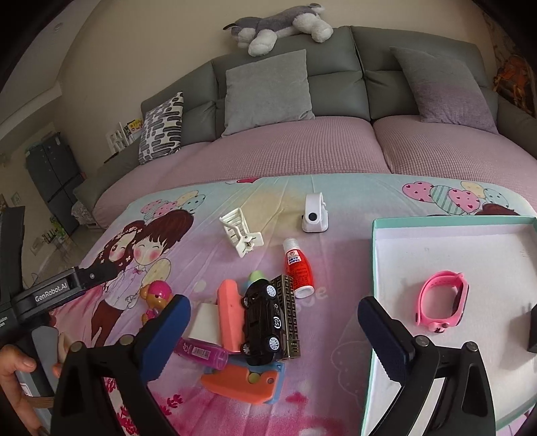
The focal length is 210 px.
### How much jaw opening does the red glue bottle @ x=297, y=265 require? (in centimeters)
2.6 centimeters

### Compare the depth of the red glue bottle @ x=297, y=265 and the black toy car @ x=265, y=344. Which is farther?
I think the red glue bottle.

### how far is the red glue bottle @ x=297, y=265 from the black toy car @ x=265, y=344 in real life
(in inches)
3.7 inches or so.

